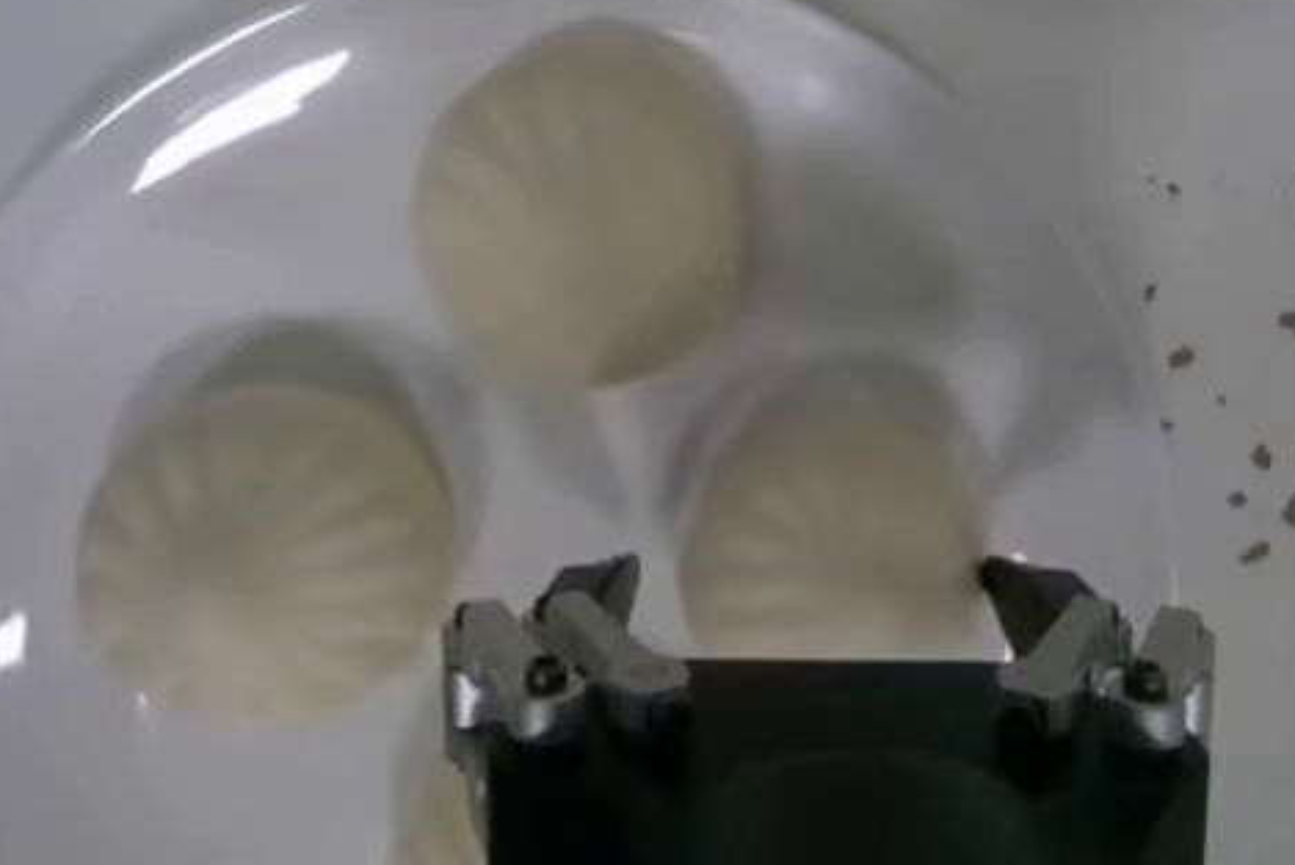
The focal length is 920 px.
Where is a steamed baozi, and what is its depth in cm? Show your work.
Pixel: (269, 531)
Edges: (263, 385), (263, 719)
Size in the image = 719 - 385 = 334 px
Real size: about 7.3 cm
Distance from the camera = focal length * real size / size in the image = 920 * 7.3 / 334 = 20.1 cm
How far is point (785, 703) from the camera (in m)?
0.15
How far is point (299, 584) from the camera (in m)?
0.19
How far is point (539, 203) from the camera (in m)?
0.22
